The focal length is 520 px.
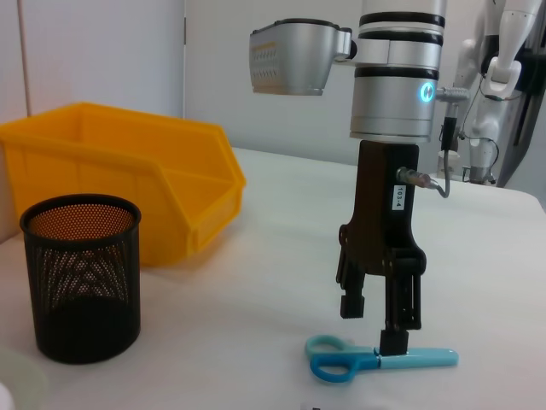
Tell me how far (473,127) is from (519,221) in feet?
4.150

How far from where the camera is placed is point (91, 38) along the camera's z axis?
635 millimetres

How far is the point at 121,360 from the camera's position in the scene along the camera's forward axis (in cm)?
39.7

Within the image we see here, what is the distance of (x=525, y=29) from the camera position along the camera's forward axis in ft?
5.679

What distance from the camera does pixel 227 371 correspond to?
395mm

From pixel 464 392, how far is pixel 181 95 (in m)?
0.705

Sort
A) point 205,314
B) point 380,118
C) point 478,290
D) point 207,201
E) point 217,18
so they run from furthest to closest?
point 217,18
point 207,201
point 478,290
point 205,314
point 380,118

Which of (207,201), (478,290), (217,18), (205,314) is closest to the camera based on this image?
(205,314)

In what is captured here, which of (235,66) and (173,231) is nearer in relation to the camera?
(173,231)

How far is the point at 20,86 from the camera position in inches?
20.97

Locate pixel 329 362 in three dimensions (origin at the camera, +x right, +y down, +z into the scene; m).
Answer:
(0.049, 0.121, 0.406)

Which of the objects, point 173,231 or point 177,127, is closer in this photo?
point 173,231

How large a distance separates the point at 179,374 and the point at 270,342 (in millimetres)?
82

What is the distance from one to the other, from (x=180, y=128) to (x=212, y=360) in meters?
0.282

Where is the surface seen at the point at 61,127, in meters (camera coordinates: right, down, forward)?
(-0.231, -0.090, 0.590)

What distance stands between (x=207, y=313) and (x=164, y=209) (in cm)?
10.2

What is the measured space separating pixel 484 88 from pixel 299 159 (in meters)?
1.209

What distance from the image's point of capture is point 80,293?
371 mm

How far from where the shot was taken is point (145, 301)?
18.50 inches

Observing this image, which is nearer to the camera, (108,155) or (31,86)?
(108,155)

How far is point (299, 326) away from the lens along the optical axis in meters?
0.453

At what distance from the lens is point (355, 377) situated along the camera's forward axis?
39.9 centimetres

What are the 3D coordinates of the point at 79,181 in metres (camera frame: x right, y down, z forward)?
(-0.178, -0.025, 0.497)
